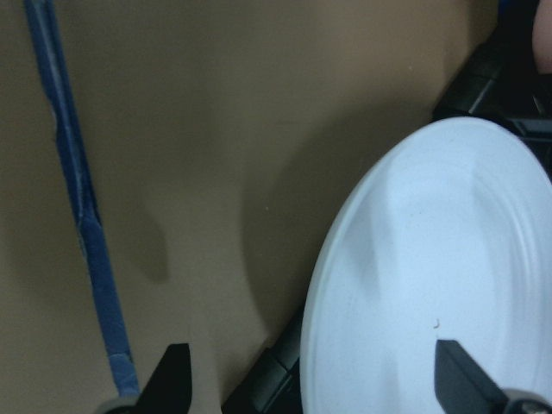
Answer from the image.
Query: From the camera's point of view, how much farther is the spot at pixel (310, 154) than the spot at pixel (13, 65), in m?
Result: My estimate is 0.052 m.
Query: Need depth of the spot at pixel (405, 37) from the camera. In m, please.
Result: Depth: 0.208 m.
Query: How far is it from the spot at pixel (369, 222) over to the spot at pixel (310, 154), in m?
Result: It's about 0.048 m.
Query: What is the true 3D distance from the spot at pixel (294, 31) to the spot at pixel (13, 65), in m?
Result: Roughly 0.117 m.
